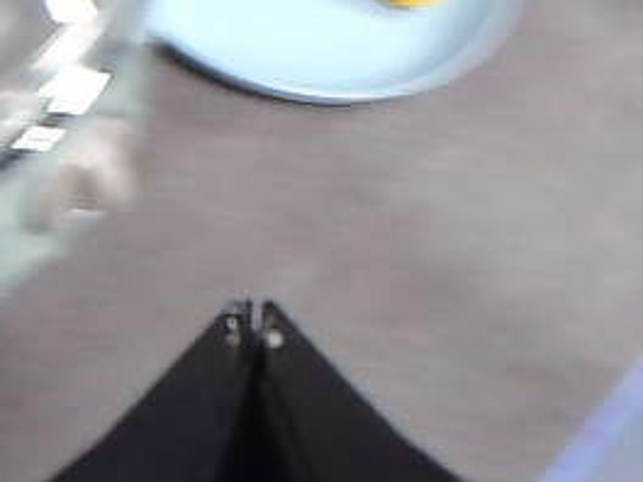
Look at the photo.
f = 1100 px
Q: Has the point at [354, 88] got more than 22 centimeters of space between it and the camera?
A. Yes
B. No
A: A
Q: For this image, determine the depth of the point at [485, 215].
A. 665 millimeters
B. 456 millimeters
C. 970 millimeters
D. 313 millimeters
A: B
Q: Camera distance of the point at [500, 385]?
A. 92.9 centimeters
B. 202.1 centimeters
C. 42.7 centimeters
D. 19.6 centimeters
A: C
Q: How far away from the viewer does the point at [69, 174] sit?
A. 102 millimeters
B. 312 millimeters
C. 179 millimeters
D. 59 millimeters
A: B
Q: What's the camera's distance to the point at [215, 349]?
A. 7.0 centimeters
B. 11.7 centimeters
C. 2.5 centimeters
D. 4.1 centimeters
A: B
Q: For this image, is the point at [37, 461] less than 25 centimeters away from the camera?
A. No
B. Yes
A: A
